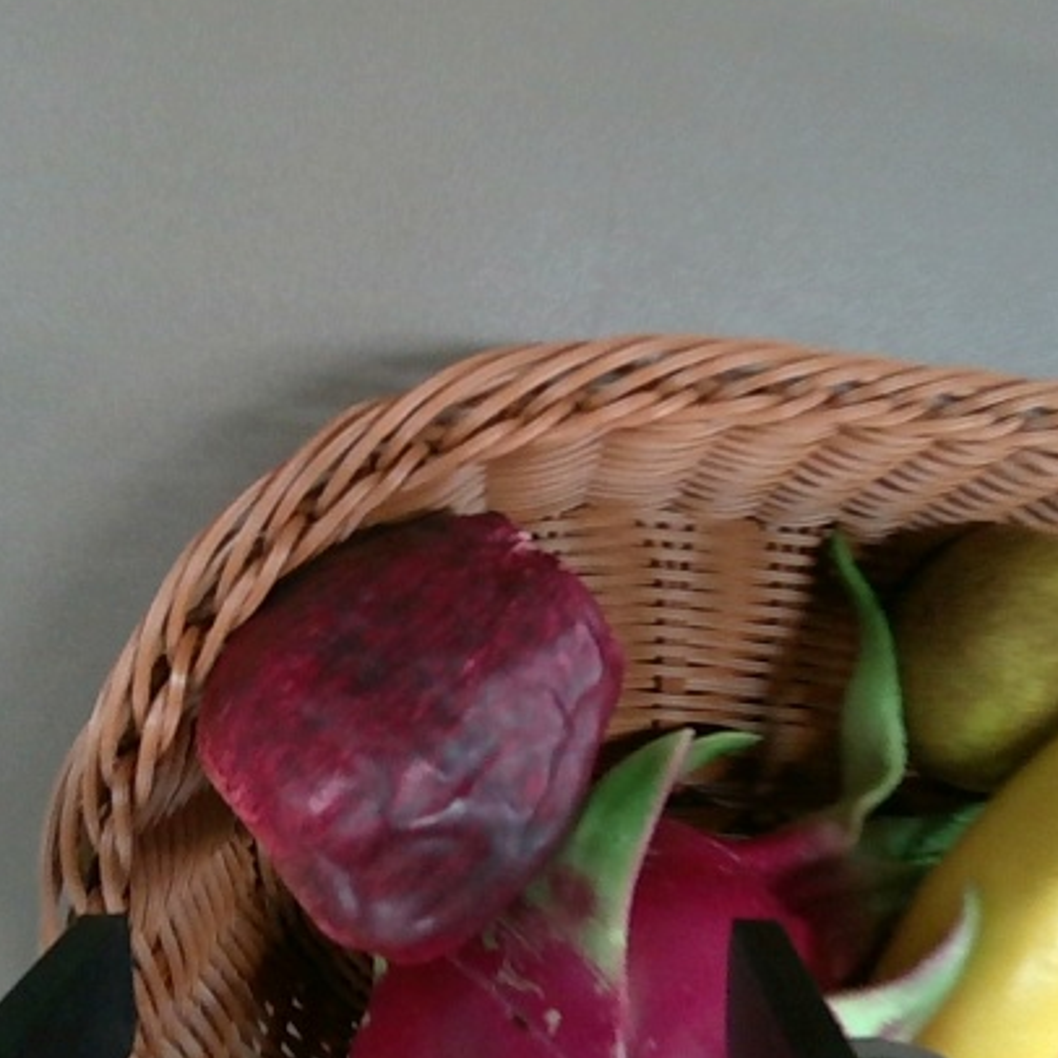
- the apple grasp width: 7 cm.
- straight-line distance the apple at (x=405, y=730) to the basket at (x=694, y=454): 10 cm.
- farther target (the dragon fruit, the basket): The basket.
